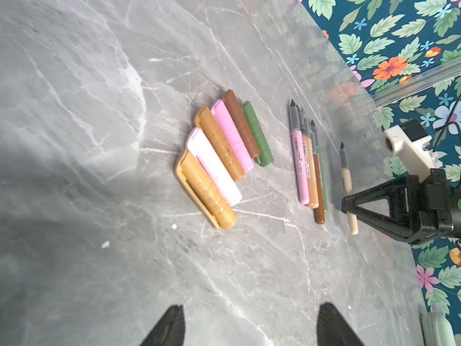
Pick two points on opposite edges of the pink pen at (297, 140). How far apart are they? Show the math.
Real span ≈ 12.2 cm
Edge pixels: (293, 100), (305, 204)
Span in the image = √((305 − 293)² + (204 − 100)²) = 105 px
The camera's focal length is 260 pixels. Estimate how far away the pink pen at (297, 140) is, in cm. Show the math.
Depth = focal length × real span ÷ span in the image = 260 × 12.2 ÷ 105 = 30.2 cm
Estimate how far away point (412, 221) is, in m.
0.294
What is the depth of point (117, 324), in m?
0.124
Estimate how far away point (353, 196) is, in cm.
33.4
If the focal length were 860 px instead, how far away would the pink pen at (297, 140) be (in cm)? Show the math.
Depth = focal length × real span ÷ span in the image = 860 × 12.2 ÷ 105 = 99.9 cm
